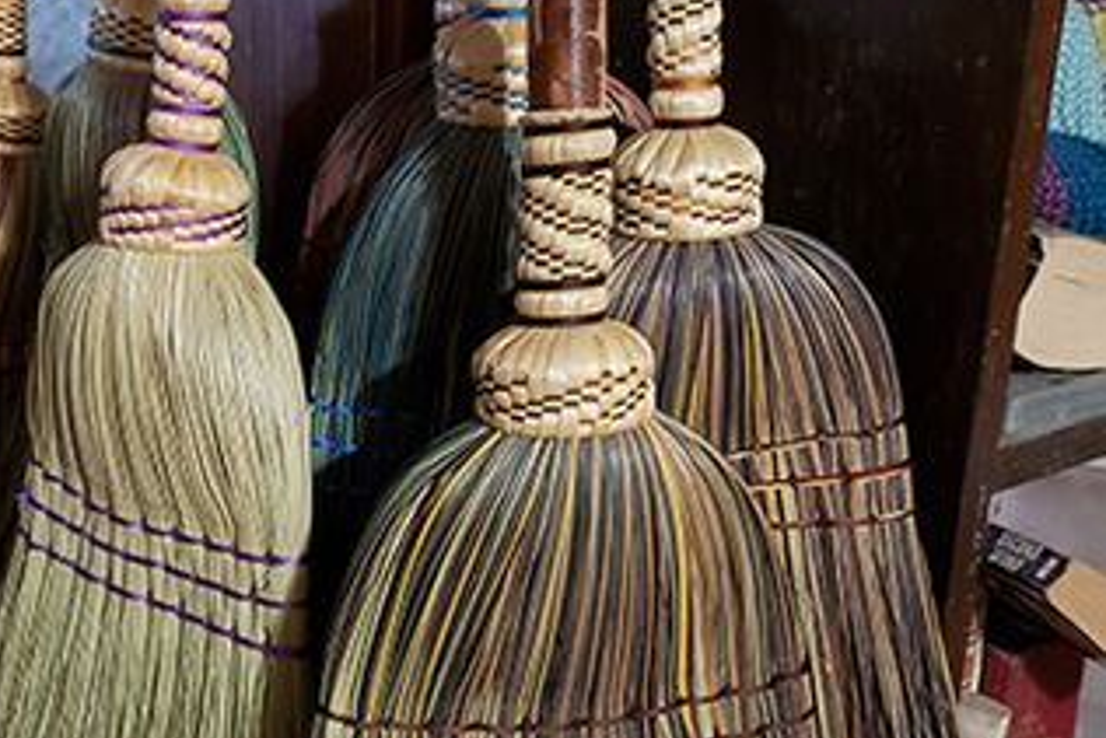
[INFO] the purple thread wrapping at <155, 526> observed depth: 1022 mm
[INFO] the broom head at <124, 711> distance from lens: 1044 mm
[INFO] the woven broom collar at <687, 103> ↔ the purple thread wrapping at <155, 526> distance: 264 mm
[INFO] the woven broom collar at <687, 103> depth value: 983 mm
